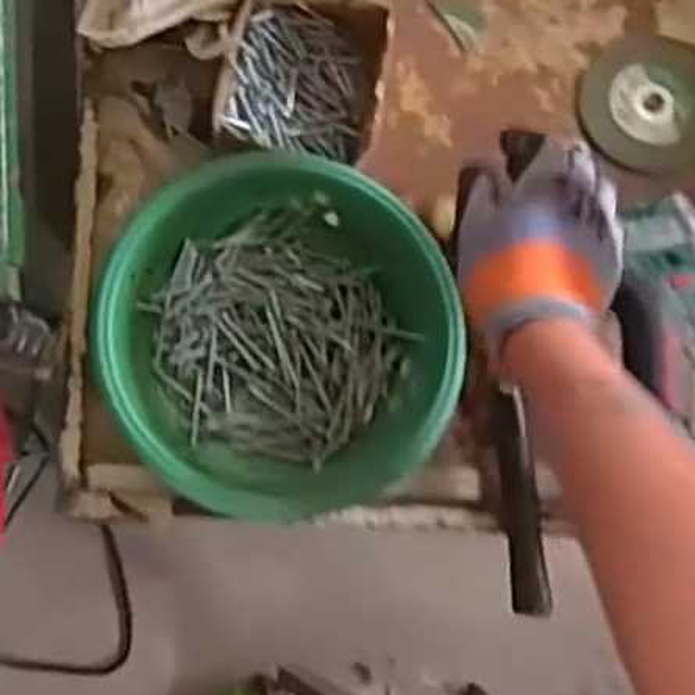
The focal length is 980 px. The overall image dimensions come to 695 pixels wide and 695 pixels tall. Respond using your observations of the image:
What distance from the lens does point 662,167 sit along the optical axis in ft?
2.424

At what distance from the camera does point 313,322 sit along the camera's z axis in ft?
2.236

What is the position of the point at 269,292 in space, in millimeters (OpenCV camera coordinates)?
(-54, -39, 682)

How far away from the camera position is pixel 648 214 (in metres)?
0.694

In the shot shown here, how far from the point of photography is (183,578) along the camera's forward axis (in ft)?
4.174

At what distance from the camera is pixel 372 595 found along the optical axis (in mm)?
1290

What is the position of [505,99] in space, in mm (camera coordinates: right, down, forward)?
(115, -185, 738)

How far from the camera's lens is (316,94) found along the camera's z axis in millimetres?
703

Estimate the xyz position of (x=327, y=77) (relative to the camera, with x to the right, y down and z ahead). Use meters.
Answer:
(-0.014, -0.197, 0.706)

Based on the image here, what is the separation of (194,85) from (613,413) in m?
0.385

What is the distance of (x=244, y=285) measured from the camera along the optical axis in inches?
26.97

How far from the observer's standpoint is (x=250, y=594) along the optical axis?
1.286 meters

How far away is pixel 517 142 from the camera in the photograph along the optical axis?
0.606 metres
